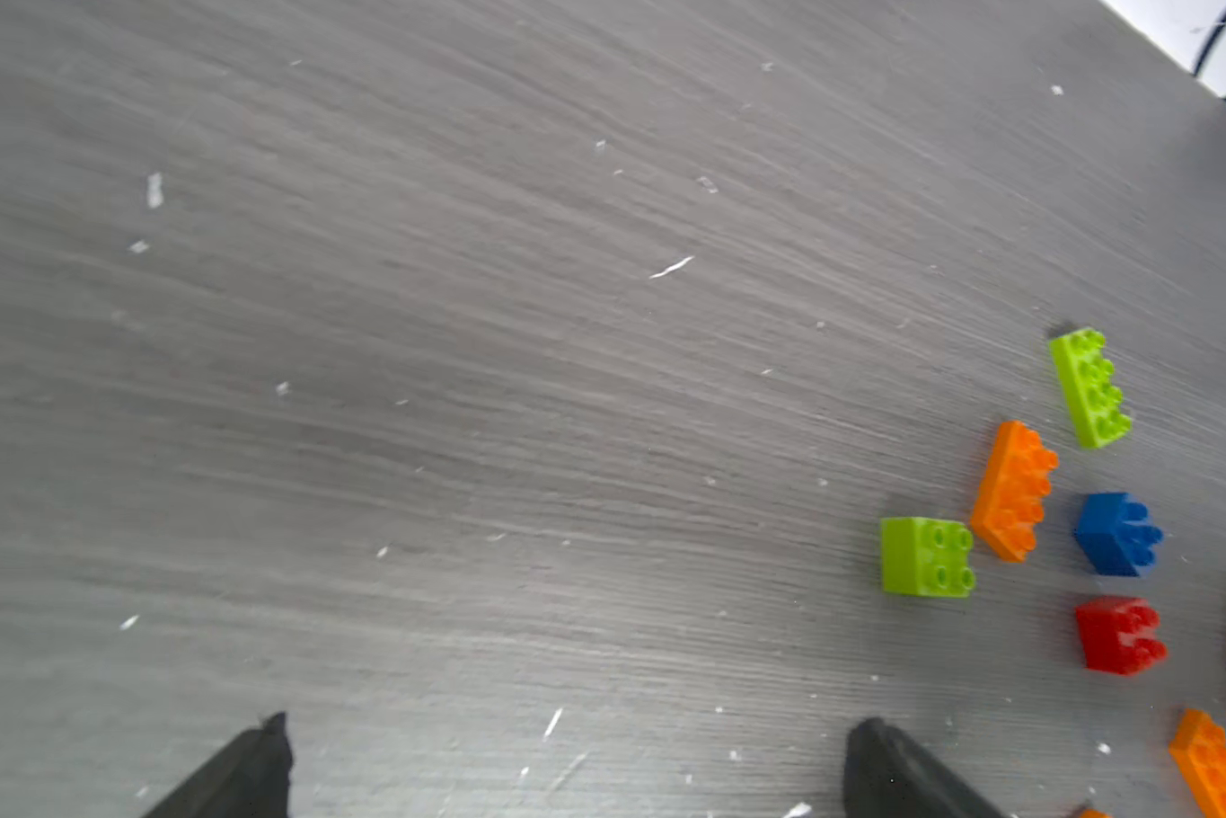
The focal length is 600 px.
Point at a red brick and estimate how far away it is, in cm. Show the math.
Pixel: (1121, 635)
Edges: (1081, 644), (1157, 626)
Size in the image = sqrt((1157 - 1081)**2 + (644 - 626)**2) = 78 px
Real size ~ 4.0 cm
Distance from the camera = focal length * real size / size in the image = 600 * 4.0 / 78 = 30.8 cm
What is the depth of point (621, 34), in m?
0.272
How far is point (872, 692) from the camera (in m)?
0.265
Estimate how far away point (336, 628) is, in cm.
18.7
